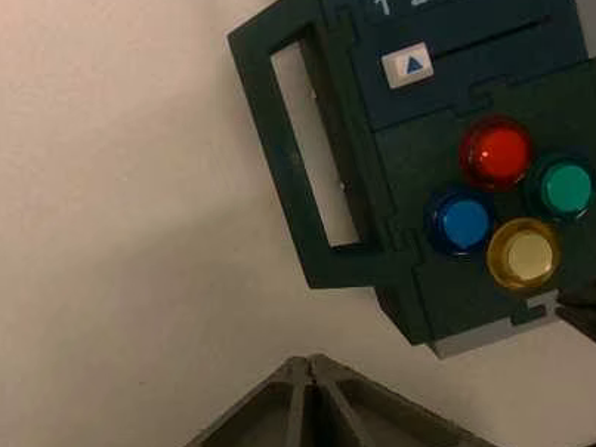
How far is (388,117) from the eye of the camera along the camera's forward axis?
0.930ft

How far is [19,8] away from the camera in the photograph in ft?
1.10

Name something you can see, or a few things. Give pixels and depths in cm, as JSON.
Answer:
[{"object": "yellow button", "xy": [524, 253], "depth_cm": 28.7}]

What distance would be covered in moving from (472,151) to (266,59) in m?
0.10

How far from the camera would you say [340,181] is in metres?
0.32

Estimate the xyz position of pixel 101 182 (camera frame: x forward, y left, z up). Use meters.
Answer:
(0.352, 0.109, 0.022)

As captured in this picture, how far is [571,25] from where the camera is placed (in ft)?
0.94

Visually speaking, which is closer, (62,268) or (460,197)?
(460,197)

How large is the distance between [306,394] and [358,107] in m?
0.19

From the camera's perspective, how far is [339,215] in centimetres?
34.7

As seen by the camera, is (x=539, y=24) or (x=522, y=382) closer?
(x=539, y=24)

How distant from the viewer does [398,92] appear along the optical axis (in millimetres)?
282

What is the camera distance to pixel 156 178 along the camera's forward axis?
356mm

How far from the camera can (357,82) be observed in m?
0.28

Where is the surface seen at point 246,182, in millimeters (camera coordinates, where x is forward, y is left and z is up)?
(361, 29, 22)

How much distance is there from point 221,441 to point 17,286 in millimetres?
303

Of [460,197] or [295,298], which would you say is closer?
[460,197]

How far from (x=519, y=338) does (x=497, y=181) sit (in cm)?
14.3
